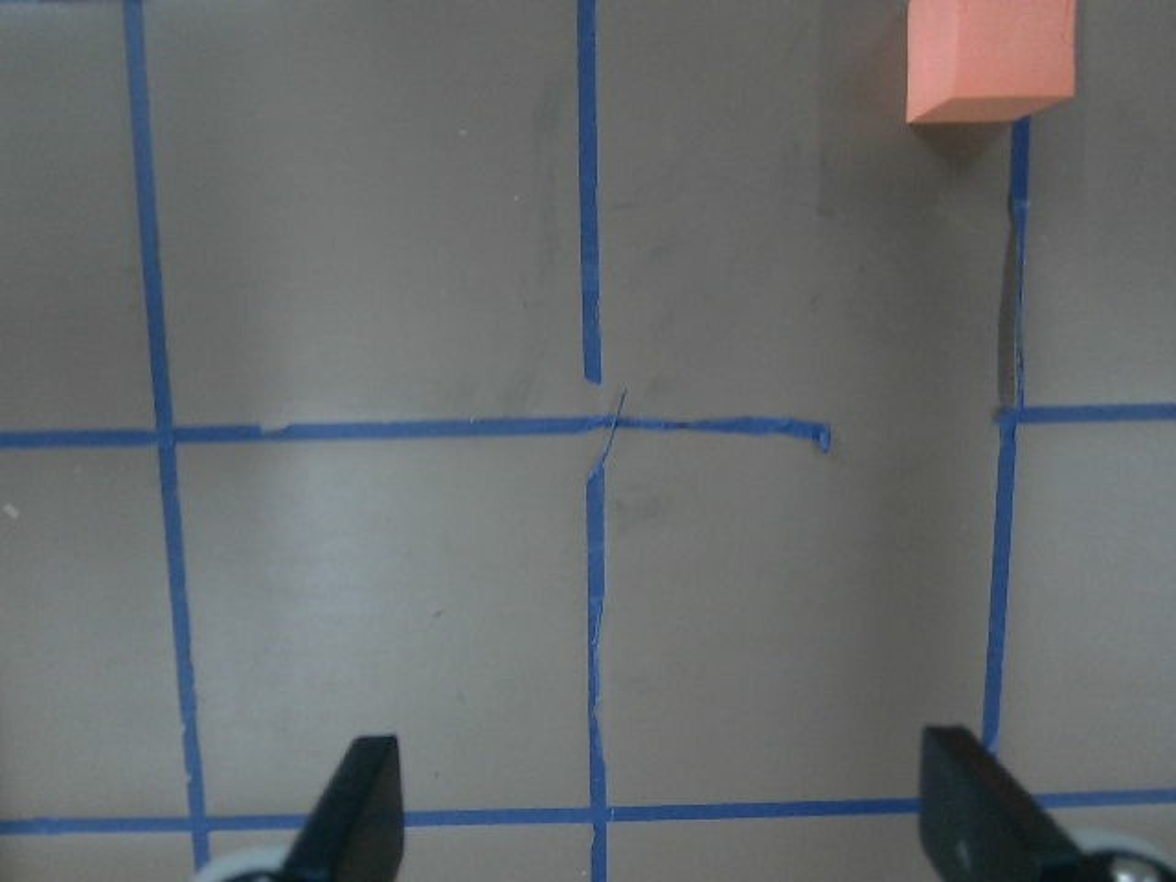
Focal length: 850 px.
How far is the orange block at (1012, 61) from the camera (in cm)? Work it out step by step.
Physical size ≈ 7.9 cm
Edges: (908, 61), (1074, 61)
Size in the image = 1074 - 908 = 166 px
Distance = focal length × physical size / size in the image = 850 × 7.9 / 166 = 40.5 cm
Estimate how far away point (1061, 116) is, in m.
0.465
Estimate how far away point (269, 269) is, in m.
0.473
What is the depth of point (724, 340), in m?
0.481
